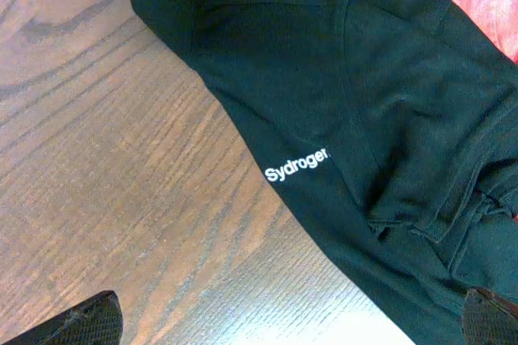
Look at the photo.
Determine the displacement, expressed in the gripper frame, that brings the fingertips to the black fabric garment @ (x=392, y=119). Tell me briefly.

It's 8.8 centimetres right, 0.4 centimetres up and 22.4 centimetres forward.

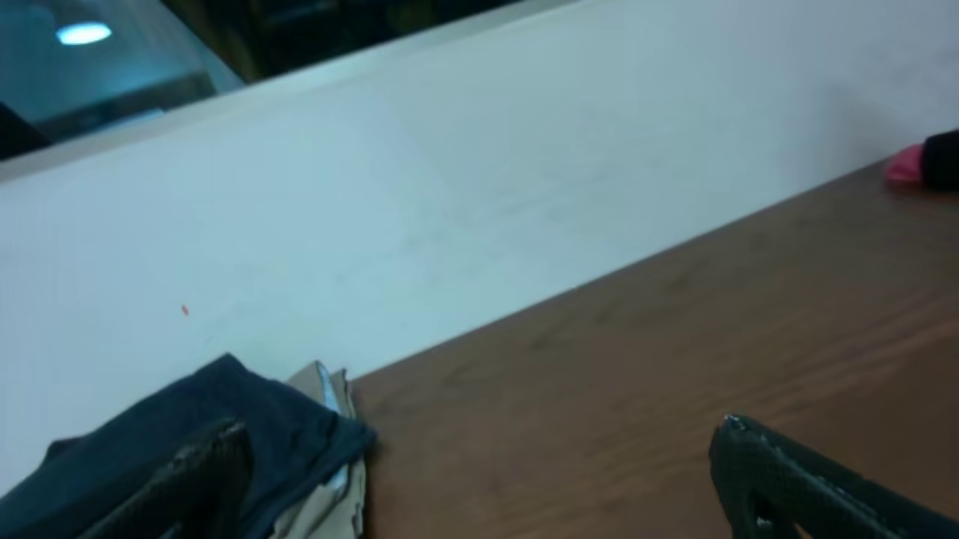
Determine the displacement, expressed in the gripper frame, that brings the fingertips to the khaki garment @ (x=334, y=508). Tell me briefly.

It's 11.8 centimetres left, 26.9 centimetres down and 19.2 centimetres forward.

